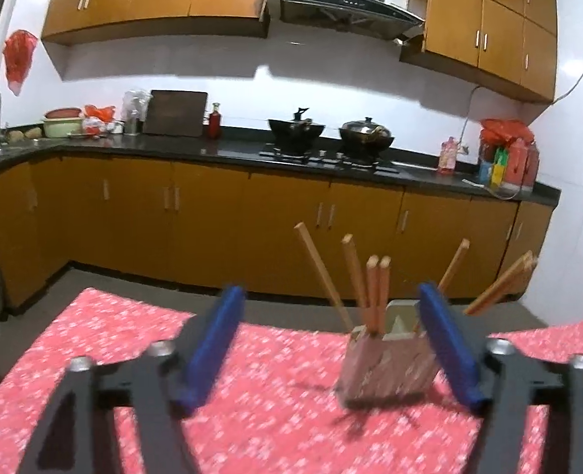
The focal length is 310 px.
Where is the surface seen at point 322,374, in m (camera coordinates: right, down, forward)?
(0.040, 0.204, 0.418)

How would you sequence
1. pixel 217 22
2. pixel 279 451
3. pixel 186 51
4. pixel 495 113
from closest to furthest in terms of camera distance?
pixel 279 451, pixel 217 22, pixel 186 51, pixel 495 113

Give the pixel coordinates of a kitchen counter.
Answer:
[234,145]

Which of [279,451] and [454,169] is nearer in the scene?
[279,451]

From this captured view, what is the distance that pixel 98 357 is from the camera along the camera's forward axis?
36.2cm

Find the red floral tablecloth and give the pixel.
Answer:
(258, 434)

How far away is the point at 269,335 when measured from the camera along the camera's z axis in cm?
48.6

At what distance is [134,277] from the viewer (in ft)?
5.38

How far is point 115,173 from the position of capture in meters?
1.35

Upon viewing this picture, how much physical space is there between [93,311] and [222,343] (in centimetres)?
49.2

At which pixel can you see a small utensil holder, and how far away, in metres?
(385, 367), 0.326 metres

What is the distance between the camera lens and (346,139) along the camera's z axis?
1.59m

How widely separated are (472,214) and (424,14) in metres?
1.19

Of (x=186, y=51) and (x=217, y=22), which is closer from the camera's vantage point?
(x=217, y=22)

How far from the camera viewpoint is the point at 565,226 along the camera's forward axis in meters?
1.35

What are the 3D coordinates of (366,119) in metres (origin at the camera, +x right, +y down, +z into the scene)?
(0.406, -0.644, 1.557)

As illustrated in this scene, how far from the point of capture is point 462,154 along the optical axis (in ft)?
6.14

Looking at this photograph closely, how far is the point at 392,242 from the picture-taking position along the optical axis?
59.39 inches

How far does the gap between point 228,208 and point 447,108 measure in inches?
62.14

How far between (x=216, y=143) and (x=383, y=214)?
3.270ft
